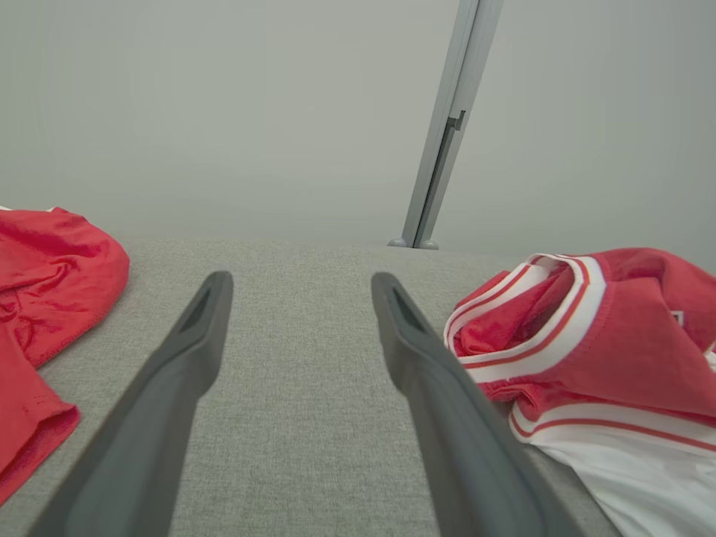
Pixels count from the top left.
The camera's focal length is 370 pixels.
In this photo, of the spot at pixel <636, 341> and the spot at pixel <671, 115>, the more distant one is the spot at pixel <671, 115>.
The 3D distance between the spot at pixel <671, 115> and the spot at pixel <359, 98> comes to 592 millimeters.
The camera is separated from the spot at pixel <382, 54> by 612 millimeters.
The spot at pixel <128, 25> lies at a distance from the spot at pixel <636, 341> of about 760 millimeters.
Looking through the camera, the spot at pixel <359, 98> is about 643 millimeters away.
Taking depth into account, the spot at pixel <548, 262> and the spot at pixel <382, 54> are 476 millimeters apart.
